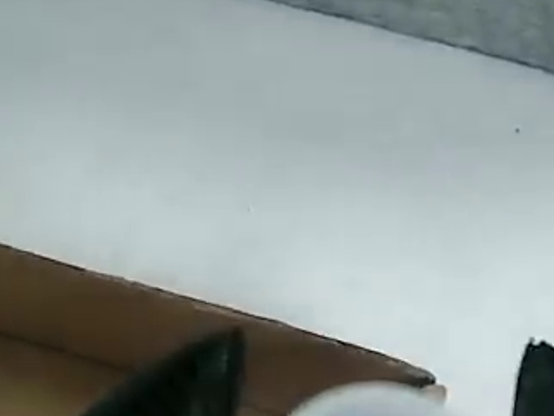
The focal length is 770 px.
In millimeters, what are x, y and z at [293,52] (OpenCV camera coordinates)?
(6, -55, 277)

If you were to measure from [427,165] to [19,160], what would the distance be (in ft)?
0.428

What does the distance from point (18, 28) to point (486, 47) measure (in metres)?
0.162

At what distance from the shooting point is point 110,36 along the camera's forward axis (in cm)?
27.7

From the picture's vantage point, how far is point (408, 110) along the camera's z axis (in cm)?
26.7

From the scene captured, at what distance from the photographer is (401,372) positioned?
16.2 centimetres

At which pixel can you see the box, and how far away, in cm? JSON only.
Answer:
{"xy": [66, 299], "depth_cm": 18.5}

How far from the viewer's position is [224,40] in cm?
27.9

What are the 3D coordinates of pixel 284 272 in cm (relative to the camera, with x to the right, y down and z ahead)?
(0.2, 1.9, 23.3)

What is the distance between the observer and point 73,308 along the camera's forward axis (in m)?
0.188

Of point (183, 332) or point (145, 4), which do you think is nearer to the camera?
point (183, 332)

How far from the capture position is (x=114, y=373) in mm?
213

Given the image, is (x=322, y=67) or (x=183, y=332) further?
(x=322, y=67)

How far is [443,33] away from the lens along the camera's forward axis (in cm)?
27.0

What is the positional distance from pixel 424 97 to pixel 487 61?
0.030m

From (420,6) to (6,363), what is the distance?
171 mm

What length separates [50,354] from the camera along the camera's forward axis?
213mm
